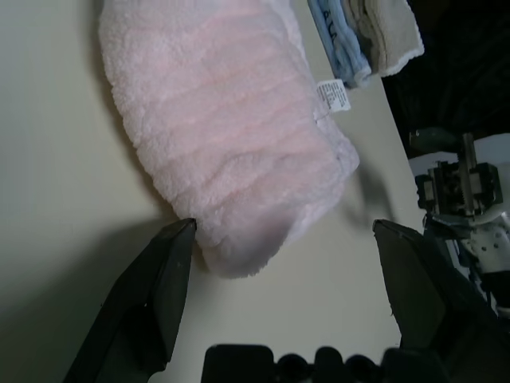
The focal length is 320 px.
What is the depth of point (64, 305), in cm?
9.6
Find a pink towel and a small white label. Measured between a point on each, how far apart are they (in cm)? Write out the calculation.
Pink towel: at (240, 145), depth: about 14.7 cm
Small white label: at (331, 92), depth: about 23.9 cm
Offset in the image plane: about 8.6 cm
Depth offset = 23.9 - 14.7 = 9.2 cm
Straight-line distance = sqrt(offset in the image plane^2 + depth offset^2) = sqrt(8.6^2 + 9.2^2) = 12.6 cm
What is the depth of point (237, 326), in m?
0.15
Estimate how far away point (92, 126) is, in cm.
11.6
